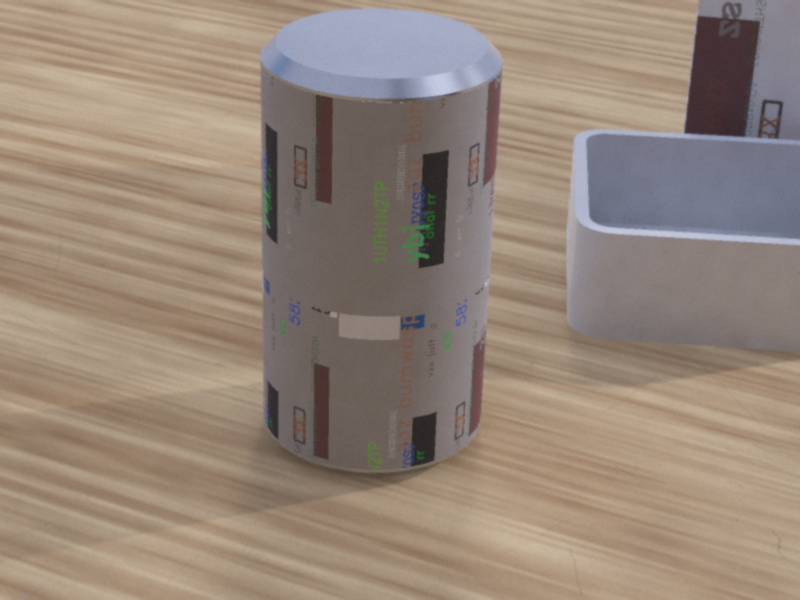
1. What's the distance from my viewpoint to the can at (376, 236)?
The image puts the can at (376, 236) at a depth of 45.3 cm.
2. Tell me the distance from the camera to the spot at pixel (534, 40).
The spot at pixel (534, 40) is at a depth of 84.5 cm.
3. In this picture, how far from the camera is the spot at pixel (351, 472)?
Relative to the camera, the spot at pixel (351, 472) sits at a depth of 49.0 cm.
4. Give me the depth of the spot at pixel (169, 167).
The spot at pixel (169, 167) lies at roughly 69.0 cm from the camera.
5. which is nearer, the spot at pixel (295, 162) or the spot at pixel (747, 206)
Depth-wise, of the spot at pixel (295, 162) and the spot at pixel (747, 206), the nearer is the spot at pixel (295, 162).
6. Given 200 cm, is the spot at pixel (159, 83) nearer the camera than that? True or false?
True.
